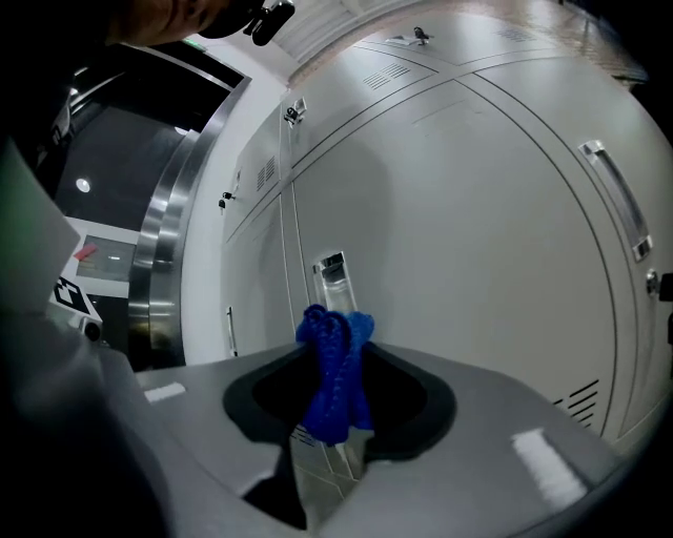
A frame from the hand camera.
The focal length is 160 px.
Q: The point at (x=315, y=137) from the point at (x=359, y=397), distance? (in centimetres)
A: It's about 32.3cm.
Q: The point at (x=207, y=150) from the point at (x=361, y=174), distance? (in centimetres)
A: It's about 76.4cm.
Q: The point at (x=208, y=204) from the point at (x=467, y=230), distance? (in centimetres)
A: It's about 67.8cm.
Q: depth of the point at (x=315, y=137) relative to the point at (x=430, y=199), how much more
(in centimetres)
A: Depth difference is 10.2cm.
